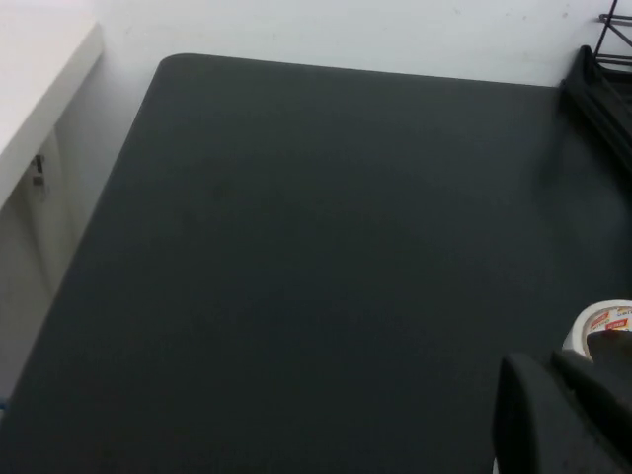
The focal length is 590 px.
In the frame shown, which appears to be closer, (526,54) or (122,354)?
(122,354)

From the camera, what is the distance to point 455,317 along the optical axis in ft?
1.236

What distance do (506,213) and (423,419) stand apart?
21.7 centimetres

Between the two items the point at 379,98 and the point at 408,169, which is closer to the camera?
the point at 408,169

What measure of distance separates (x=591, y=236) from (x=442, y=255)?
5.01 inches

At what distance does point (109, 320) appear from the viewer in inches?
13.53

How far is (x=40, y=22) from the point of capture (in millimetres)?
637

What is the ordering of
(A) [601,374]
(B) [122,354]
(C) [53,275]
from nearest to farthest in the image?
(A) [601,374] → (B) [122,354] → (C) [53,275]

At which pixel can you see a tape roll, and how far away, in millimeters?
(605, 326), 375 millimeters

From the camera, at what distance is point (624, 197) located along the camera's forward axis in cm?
51.0

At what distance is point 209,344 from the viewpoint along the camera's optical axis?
1.109ft

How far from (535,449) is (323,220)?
0.362 meters

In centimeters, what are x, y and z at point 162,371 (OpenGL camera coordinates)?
(-8.0, -6.8, -32.0)

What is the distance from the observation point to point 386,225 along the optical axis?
44.3 cm

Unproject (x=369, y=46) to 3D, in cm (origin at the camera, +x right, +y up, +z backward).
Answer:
(6.4, 22.0, -66.4)

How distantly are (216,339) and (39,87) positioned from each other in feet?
1.080

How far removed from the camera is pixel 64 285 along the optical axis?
0.362 meters

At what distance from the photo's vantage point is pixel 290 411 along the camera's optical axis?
31.0 centimetres
